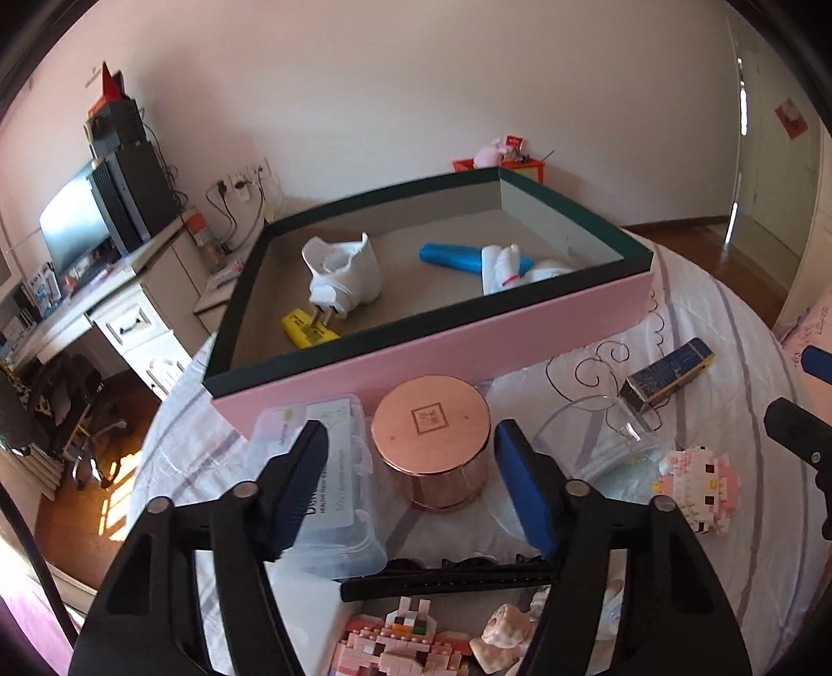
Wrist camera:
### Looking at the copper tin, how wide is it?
4.3 cm.

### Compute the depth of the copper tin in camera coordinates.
11.9 cm.

